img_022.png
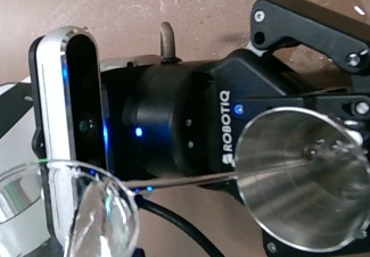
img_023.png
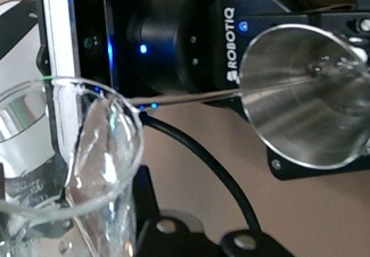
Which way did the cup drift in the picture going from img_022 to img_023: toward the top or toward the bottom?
toward the top
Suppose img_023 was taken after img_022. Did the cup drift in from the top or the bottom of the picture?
the bottom
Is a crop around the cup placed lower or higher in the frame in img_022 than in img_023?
lower
